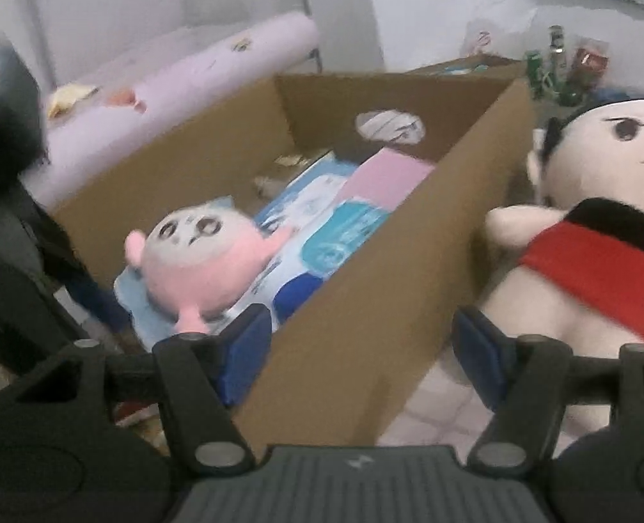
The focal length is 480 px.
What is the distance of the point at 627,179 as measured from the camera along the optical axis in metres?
0.205

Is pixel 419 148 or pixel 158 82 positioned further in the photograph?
pixel 158 82

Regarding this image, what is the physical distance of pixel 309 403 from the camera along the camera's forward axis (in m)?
0.190

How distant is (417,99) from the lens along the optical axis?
1.282 ft

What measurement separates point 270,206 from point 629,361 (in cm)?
38.4

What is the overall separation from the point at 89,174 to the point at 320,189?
0.508 metres

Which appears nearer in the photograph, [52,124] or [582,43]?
[52,124]

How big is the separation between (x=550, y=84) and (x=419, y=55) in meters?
0.476

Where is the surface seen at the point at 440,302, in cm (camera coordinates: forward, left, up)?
(25.4, -6.4, -2.3)

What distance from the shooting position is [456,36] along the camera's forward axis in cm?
155.9

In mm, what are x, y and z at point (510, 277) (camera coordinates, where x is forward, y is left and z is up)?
(234, -97, -10)

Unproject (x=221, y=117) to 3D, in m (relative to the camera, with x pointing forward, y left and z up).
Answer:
(0.447, 0.101, 0.140)

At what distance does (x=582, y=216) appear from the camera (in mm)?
215

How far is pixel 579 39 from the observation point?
1.364 meters

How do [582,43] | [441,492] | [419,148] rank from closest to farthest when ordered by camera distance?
[441,492] → [419,148] → [582,43]

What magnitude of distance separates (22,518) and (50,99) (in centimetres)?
111.9

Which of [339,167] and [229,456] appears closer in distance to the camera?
[229,456]

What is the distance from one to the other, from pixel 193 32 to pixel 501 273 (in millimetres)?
1252

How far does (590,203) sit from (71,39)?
1.405 metres

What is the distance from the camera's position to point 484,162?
26.4 cm

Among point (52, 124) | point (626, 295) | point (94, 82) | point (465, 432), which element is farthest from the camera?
point (94, 82)

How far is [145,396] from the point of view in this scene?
9.0 centimetres

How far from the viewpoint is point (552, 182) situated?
25.5 cm
